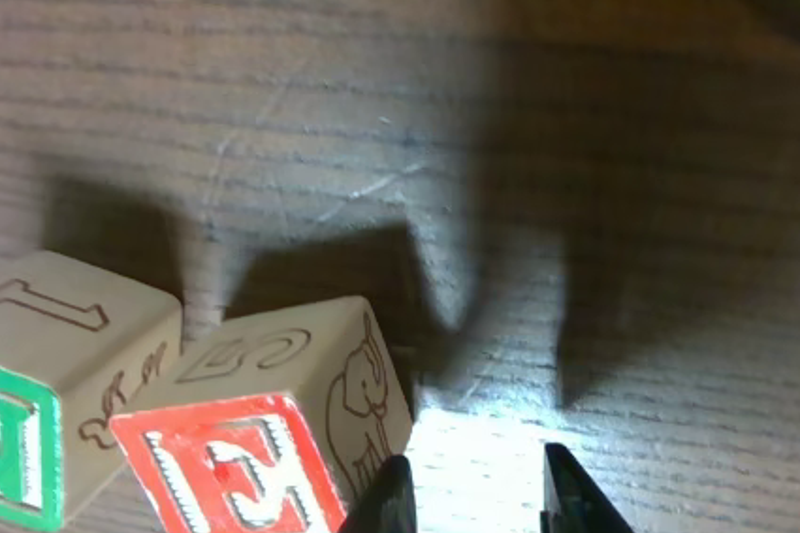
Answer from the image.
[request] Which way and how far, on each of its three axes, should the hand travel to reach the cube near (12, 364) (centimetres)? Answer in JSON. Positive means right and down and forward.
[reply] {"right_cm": -6.3, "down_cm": -2.5, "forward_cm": 0.0}
